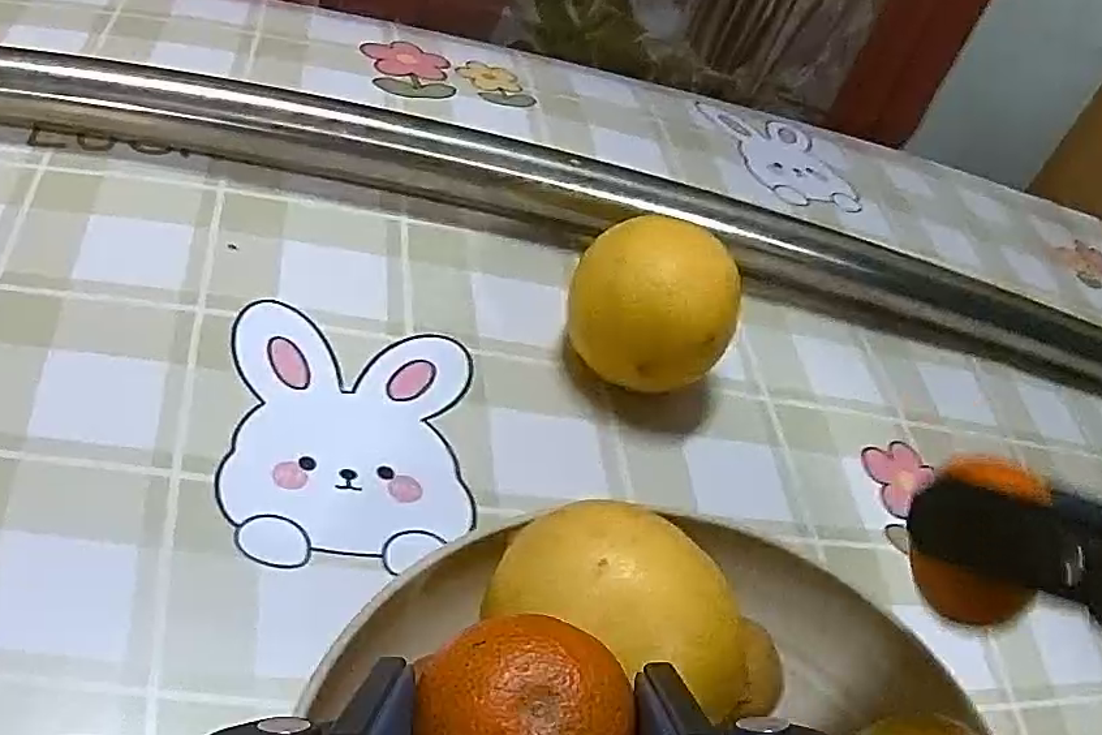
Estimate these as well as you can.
Question: Estimate the camera's range to the orange.
Answer: About 13.1 centimeters.

Question: Is it the long metal pole or the loose lemon that's closer to the camera?
Answer: The loose lemon is nearer the lens.

Question: i need the depth for the bowl
Answer: It's 25.7 centimeters away.

